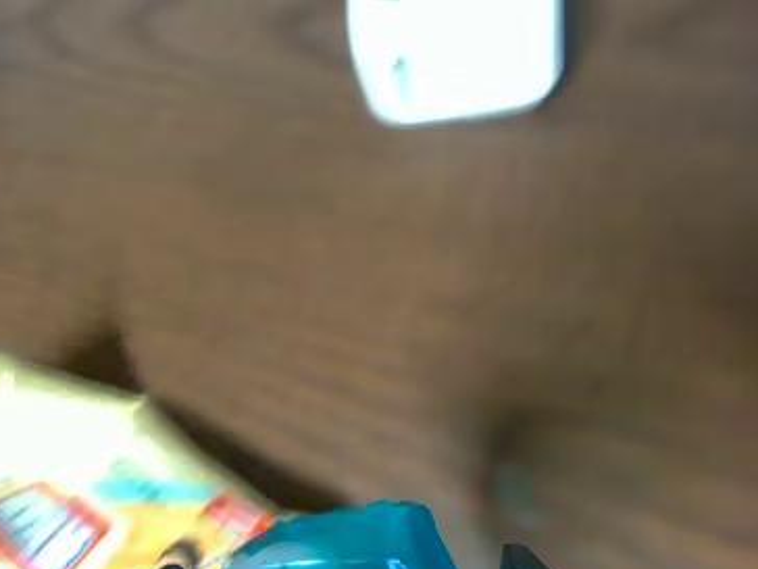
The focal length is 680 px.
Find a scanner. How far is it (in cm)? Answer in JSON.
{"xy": [459, 57], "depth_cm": 28.7}
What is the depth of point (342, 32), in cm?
37.5
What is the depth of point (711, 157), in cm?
29.4
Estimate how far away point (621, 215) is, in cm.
30.0
